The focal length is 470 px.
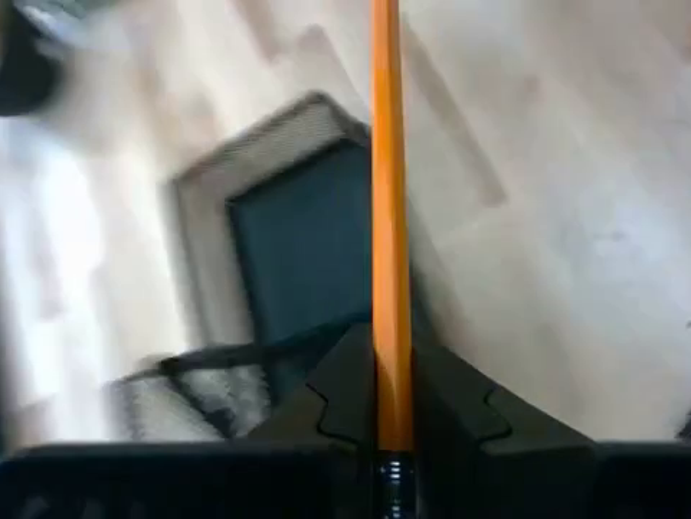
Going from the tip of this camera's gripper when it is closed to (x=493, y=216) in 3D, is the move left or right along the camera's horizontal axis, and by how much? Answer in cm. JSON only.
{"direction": "right", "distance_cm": 6.1}

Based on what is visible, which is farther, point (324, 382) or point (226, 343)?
point (226, 343)

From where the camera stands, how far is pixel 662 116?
0.646 feet

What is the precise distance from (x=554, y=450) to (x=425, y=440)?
1.58 inches

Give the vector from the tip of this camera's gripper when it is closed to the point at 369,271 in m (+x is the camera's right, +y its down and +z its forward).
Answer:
(0.003, -0.014, 0.135)

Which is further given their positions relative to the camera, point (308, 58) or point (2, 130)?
point (2, 130)

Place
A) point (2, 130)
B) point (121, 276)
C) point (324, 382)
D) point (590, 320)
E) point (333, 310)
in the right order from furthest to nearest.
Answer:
1. point (2, 130)
2. point (121, 276)
3. point (333, 310)
4. point (590, 320)
5. point (324, 382)

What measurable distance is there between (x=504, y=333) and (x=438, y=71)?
0.139m

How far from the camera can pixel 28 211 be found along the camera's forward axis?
0.395 meters

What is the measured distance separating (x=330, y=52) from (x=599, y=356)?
0.711 feet

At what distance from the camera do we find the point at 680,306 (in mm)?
185

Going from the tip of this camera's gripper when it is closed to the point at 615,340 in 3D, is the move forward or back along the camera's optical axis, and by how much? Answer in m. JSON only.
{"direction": "forward", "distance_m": 0.084}

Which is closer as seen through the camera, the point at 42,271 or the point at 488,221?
the point at 488,221

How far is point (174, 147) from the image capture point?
1.067ft

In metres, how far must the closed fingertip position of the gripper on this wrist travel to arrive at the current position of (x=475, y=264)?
0.127

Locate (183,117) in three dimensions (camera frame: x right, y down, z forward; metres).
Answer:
(-0.113, -0.099, 0.326)

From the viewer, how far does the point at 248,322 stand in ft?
0.902

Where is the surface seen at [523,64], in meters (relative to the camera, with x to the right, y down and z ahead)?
(0.086, -0.095, 0.226)

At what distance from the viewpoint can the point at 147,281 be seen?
0.320m

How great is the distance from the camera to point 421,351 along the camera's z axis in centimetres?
8.9

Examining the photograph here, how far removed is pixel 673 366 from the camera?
183 millimetres

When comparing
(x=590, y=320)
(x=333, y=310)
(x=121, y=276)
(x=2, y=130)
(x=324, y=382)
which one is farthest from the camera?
(x=2, y=130)

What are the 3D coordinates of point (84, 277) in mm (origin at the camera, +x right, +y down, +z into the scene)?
(-198, 14, 350)

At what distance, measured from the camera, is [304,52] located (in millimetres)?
286

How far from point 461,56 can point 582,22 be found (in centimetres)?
5.6

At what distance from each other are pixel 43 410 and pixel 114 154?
20.1cm

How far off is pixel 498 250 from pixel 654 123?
0.083 m
